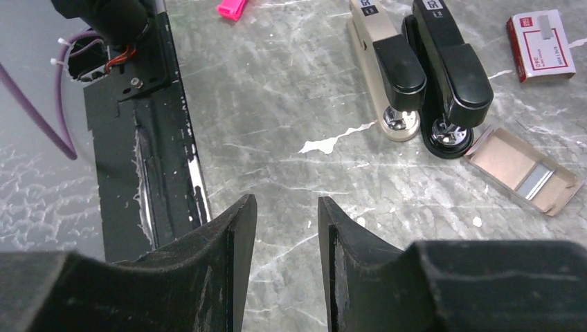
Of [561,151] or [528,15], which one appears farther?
[528,15]

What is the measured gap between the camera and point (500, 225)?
24.4 cm

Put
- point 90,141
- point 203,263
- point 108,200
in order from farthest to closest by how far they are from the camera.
point 90,141, point 108,200, point 203,263

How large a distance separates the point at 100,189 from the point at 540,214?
42.2 cm

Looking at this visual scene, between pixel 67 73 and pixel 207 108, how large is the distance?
0.214 metres

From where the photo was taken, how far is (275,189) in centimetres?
29.1

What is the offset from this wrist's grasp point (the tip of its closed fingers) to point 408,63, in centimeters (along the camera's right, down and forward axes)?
(9.0, -9.6, 8.0)

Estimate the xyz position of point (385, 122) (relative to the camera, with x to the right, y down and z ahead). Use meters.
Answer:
(0.080, -0.039, 0.279)

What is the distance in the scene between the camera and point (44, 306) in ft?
0.102

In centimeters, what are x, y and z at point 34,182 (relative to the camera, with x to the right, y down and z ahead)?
(-31.0, 2.2, 34.8)

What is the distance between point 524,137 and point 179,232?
13.02 inches

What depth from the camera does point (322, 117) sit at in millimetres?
303

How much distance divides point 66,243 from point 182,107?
0.621 feet

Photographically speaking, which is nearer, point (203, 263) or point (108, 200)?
point (203, 263)

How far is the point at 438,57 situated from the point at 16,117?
0.501m

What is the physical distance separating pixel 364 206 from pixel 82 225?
295mm

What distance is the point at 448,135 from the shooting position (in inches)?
10.35

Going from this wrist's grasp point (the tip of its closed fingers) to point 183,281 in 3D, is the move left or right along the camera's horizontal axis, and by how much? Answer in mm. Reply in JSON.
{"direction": "left", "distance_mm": 17}

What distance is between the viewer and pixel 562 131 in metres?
0.255

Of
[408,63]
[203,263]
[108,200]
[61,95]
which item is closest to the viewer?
[203,263]

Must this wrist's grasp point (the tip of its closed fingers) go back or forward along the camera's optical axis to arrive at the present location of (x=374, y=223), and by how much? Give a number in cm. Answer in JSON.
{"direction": "forward", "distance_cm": 11.5}

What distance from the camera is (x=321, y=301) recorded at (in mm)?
253

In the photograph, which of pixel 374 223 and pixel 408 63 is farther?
pixel 374 223

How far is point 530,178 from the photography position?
0.247 metres

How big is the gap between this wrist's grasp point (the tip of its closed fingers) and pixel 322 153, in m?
0.148

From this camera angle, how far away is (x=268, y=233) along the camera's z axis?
0.917ft

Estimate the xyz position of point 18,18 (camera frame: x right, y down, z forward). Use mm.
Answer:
(-416, -217, 442)
